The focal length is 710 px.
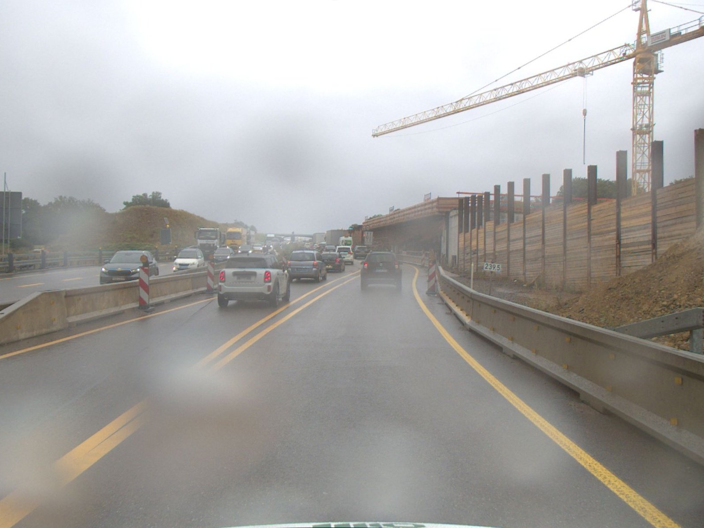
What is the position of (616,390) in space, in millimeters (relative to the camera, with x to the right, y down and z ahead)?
(2671, 1218, 7274)

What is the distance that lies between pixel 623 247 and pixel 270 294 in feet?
61.7

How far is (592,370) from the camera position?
842 cm

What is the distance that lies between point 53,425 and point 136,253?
30.9 feet

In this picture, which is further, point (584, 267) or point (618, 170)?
point (584, 267)

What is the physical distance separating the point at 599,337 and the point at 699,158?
21.5m

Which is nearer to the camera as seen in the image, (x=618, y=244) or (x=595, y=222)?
(x=618, y=244)

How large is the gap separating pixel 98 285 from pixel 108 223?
164 centimetres

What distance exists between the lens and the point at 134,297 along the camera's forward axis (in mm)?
19613

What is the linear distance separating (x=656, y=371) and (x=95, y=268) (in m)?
16.2

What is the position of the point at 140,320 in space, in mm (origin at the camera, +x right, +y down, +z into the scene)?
(-5901, 1509, 19604)

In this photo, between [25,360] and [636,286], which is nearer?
[25,360]

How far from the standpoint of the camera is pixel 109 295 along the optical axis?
57.7ft

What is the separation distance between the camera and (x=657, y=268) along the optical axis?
1716cm

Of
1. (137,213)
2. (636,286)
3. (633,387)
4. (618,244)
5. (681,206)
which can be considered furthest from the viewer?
(618,244)

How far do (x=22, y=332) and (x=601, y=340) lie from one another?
394 inches

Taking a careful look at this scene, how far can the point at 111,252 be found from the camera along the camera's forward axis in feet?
63.8

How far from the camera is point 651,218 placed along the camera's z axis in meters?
29.8

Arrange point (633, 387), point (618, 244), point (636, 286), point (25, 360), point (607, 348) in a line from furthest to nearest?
1. point (618, 244)
2. point (636, 286)
3. point (25, 360)
4. point (607, 348)
5. point (633, 387)

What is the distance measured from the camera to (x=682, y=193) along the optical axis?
27.7 meters

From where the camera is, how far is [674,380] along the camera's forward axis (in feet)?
20.4

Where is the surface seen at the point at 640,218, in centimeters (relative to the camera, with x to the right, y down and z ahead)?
(1233, -186, 3077)

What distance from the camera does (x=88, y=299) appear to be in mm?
16301
